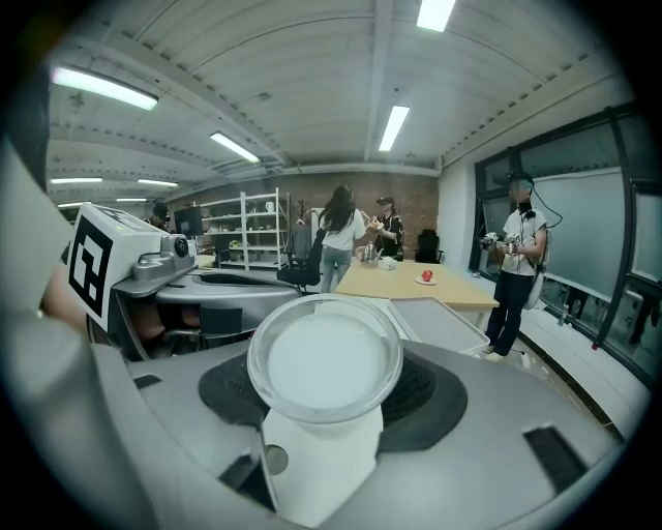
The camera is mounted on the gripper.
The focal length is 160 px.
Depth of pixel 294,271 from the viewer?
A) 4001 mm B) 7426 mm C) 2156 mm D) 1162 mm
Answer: C)
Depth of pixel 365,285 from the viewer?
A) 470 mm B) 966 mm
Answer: B)
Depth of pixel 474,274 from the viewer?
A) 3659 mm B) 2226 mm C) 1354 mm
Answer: B)
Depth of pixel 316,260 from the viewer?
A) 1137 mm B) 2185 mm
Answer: B)
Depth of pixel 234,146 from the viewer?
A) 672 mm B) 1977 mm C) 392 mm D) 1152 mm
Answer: B)
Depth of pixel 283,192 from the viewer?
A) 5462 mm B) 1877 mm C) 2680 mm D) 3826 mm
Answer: D)
